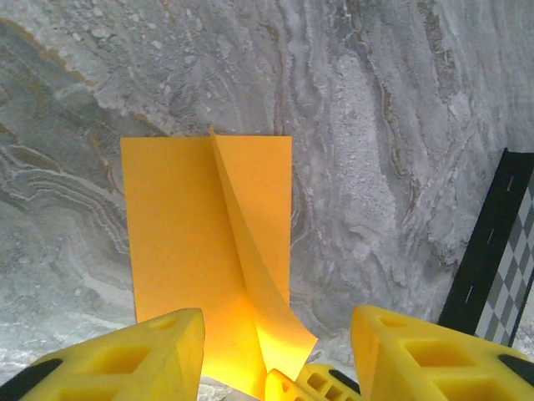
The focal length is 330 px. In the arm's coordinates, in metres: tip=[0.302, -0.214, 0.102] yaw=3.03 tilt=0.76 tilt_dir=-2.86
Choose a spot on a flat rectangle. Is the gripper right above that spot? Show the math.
Flat rectangle: at (184, 251)
Where the gripper would land: (156, 250)
Offset right in the image ≈ 0.015 m
Offset up in the image ≈ -0.004 m
Image right, in the arm's axes = (cos(yaw), sin(yaw)) = (cos(3.03), sin(3.03)) = (-0.994, 0.111)
Image up, in the arm's axes = (-sin(yaw), cos(yaw)) = (-0.111, -0.994)
Move = offset right · image right + offset up · image up = 0.015 · (-0.994, 0.111) + (-0.004) · (-0.111, -0.994) = (-0.014, 0.006) m
Target = tip + move = (0.302, -0.214) + (-0.014, 0.006) = (0.288, -0.208) m
Length of the move = √((-0.014)² + 0.006²) = 0.015 m
Lined up (within 0.02 m)? 0.015 < 0.02, so yes
